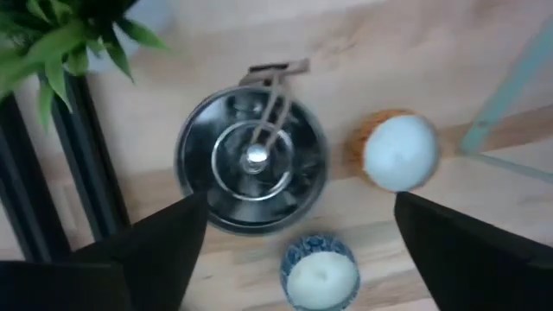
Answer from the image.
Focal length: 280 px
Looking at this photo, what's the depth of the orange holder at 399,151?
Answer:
Close to 21.0 cm.
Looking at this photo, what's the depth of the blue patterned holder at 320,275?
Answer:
Close to 23.0 cm.
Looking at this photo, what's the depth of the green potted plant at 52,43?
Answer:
Close to 10.8 cm.
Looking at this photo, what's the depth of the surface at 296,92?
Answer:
Close to 23.2 cm.
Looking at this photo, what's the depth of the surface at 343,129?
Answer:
Close to 23.9 cm.
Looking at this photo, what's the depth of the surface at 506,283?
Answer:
Close to 6.1 cm.
